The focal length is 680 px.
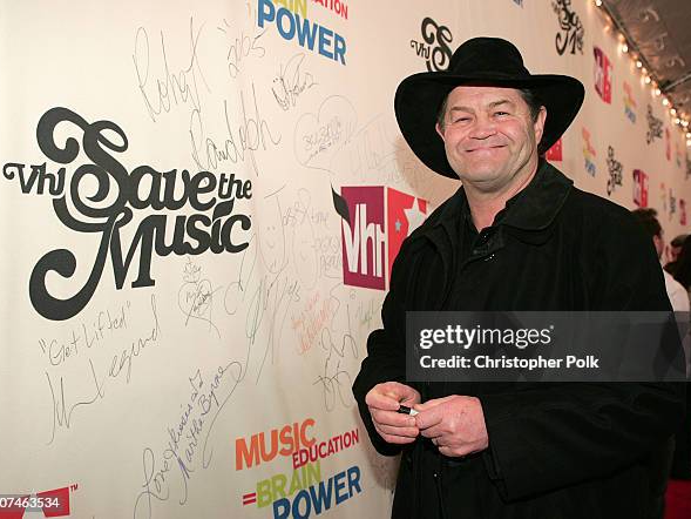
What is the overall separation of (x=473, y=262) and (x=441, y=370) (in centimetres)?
24

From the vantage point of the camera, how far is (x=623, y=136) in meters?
6.17

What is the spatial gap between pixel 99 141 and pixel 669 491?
386cm

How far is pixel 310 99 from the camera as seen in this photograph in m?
2.42

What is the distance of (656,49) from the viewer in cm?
677

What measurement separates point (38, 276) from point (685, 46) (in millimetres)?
6942

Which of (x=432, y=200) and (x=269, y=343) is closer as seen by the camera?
(x=269, y=343)

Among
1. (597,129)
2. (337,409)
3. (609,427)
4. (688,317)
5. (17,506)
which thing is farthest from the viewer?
(597,129)

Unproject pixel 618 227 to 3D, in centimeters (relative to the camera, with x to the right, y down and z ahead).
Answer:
(52, -6, 130)

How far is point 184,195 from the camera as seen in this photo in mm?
1937

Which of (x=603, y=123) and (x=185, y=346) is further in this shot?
(x=603, y=123)

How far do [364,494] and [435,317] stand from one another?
144 cm

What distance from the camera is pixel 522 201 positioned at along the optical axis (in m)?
1.42

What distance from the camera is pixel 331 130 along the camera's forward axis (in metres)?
2.52

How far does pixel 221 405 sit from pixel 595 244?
47.9 inches

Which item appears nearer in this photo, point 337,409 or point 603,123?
point 337,409

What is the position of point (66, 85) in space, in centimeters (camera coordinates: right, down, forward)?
(-68, -42, 166)

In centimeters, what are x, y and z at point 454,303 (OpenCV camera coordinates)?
(23, 9, 143)

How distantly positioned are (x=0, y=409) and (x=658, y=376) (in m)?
1.39

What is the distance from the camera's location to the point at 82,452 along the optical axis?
66.6 inches

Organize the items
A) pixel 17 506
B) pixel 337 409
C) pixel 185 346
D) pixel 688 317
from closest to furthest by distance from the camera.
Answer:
pixel 17 506, pixel 185 346, pixel 337 409, pixel 688 317

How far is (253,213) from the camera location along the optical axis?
216 cm

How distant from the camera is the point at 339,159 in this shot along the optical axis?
2559 mm
